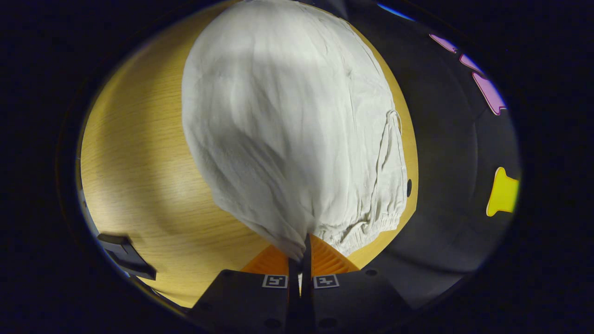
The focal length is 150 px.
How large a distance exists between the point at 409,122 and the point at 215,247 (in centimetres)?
56.8

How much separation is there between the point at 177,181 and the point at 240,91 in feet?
0.33

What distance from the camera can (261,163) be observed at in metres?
0.12

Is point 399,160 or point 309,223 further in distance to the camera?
point 399,160

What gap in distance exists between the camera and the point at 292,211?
0.424 ft

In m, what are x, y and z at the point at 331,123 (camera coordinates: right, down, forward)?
(0.038, -0.061, 0.158)

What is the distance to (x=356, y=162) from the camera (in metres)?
0.18

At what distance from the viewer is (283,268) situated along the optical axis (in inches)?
2.98

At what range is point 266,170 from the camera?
0.394 ft

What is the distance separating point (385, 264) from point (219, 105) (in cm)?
63.9

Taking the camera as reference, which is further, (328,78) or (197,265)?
(328,78)

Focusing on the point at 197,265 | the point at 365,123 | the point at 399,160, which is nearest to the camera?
the point at 197,265

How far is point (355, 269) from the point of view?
67mm

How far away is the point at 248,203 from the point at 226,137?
0.06m

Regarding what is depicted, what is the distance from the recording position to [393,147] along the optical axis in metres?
0.25

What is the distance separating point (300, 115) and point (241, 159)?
2.93 inches

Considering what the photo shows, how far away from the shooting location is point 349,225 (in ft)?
0.56

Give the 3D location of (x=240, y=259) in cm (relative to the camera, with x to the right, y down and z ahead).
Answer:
(-5.5, 9.5, 10.9)

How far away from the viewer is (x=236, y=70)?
100 mm

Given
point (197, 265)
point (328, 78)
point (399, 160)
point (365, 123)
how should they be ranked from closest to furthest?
1. point (197, 265)
2. point (328, 78)
3. point (365, 123)
4. point (399, 160)

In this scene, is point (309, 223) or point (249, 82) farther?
point (309, 223)

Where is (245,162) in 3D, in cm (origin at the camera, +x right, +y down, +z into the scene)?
(-4.1, -0.7, 11.2)

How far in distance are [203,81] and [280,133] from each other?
93 millimetres
